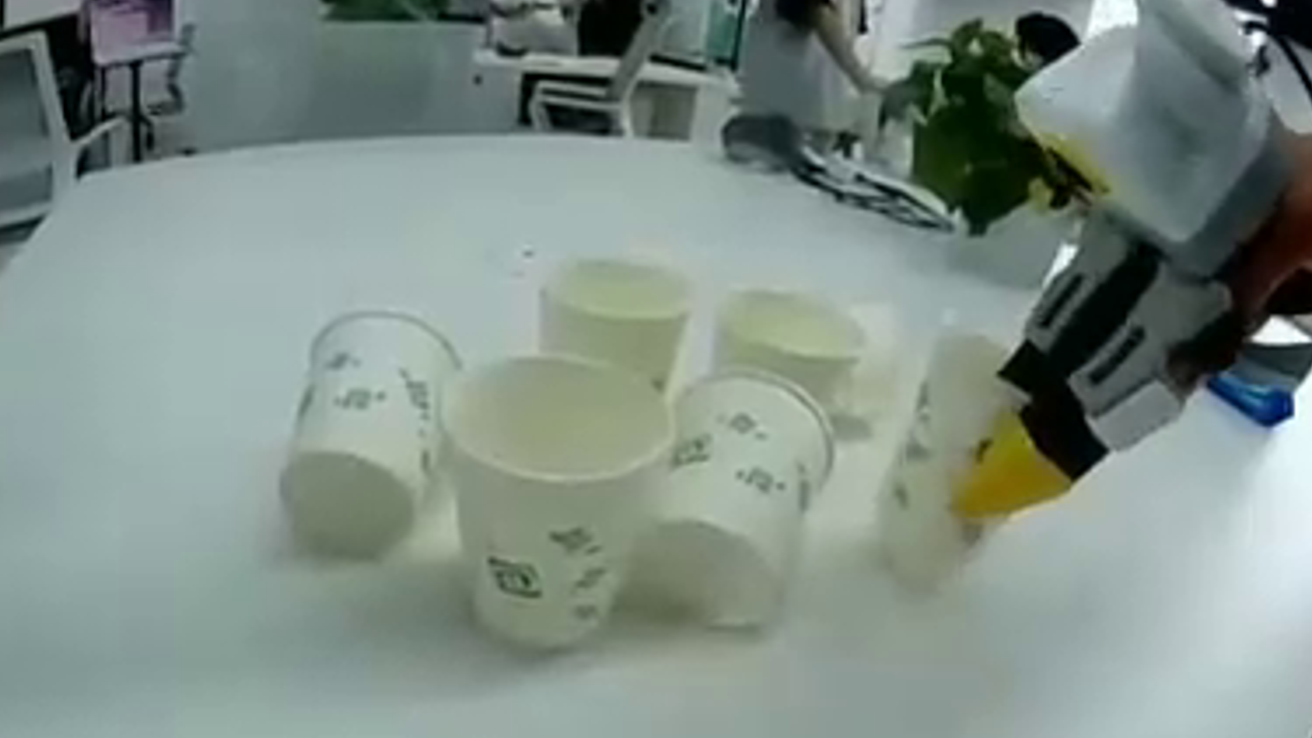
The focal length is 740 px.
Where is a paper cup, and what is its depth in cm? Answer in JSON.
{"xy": [750, 463], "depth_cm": 26.6}
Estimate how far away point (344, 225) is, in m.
0.603
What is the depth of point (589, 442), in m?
0.249
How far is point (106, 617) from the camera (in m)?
0.223
